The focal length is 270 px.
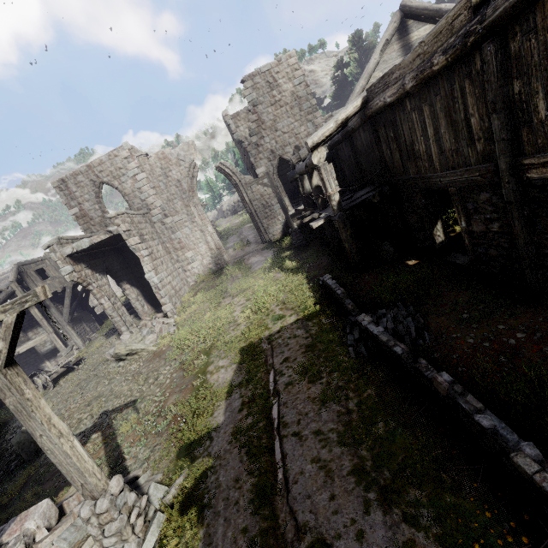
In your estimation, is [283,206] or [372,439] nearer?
[372,439]

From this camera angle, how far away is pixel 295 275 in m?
12.9

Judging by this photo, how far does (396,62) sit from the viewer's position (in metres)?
12.9

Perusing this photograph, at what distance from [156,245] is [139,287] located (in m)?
4.06

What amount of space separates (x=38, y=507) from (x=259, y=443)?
4.65m

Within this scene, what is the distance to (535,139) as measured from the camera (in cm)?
454

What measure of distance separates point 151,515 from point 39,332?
24.0 metres

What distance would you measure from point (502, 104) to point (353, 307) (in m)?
5.06

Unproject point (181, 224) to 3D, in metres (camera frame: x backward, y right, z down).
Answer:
(-20.28, -6.88, -3.64)

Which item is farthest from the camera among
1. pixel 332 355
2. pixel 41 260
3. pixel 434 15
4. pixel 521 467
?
pixel 41 260

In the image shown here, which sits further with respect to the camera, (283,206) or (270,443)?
(283,206)

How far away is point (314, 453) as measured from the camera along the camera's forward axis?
481 cm

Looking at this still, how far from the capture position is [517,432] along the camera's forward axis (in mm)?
3787

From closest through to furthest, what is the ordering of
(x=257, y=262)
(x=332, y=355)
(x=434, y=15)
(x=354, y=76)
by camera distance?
(x=332, y=355), (x=434, y=15), (x=257, y=262), (x=354, y=76)

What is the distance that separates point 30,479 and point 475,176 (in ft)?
48.4

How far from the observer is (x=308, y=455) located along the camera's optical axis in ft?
15.9

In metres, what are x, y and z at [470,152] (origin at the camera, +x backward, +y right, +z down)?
(-5.93, 4.25, -2.62)

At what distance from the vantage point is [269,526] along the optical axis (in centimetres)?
414

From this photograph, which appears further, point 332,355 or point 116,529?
point 332,355

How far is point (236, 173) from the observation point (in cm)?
2016

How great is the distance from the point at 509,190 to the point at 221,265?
1828 cm

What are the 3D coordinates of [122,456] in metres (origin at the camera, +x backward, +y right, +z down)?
(-7.29, -4.02, 4.87)

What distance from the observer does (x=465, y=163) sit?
20.3 ft
